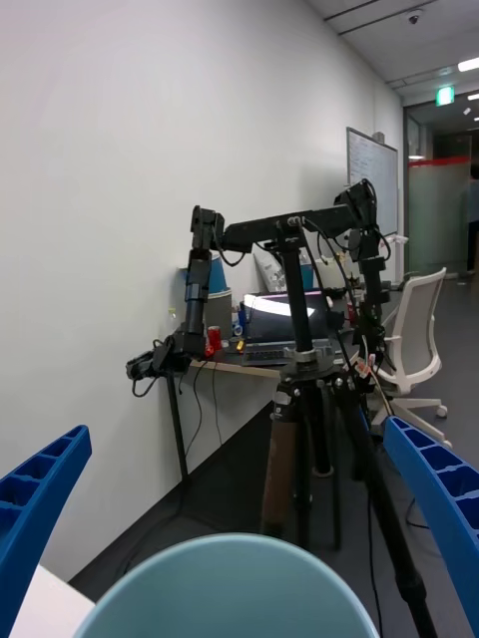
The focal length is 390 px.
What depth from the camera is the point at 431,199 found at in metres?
5.970

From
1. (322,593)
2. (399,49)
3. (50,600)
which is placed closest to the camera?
(322,593)

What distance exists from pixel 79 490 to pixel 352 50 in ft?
14.416

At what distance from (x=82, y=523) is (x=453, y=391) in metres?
2.419

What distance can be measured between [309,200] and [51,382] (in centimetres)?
238.3

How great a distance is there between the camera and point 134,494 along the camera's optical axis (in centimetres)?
165.6

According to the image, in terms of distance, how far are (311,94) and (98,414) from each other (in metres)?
2.844

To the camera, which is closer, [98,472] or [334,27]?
[98,472]

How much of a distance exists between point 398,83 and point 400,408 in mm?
4530

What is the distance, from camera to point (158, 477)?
177.2cm

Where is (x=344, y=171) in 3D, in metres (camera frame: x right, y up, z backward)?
(1.035, 1.424, -3.694)

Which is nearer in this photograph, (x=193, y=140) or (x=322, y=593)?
(x=322, y=593)

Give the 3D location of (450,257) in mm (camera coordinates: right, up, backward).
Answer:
(3283, 985, -5936)

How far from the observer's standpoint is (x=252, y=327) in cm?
177.3

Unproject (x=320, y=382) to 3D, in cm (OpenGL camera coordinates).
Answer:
(15.1, -10.7, -69.6)

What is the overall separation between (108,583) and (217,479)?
26.06 inches

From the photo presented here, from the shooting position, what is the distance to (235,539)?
0.865 ft

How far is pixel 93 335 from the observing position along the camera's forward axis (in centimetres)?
146.3

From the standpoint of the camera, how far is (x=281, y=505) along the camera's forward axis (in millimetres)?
656

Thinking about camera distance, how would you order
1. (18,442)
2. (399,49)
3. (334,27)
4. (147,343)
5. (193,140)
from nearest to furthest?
(18,442)
(147,343)
(193,140)
(334,27)
(399,49)

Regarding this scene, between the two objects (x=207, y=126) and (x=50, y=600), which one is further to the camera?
(x=207, y=126)

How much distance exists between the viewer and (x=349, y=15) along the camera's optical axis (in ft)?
10.713

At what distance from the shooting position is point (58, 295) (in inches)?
52.74
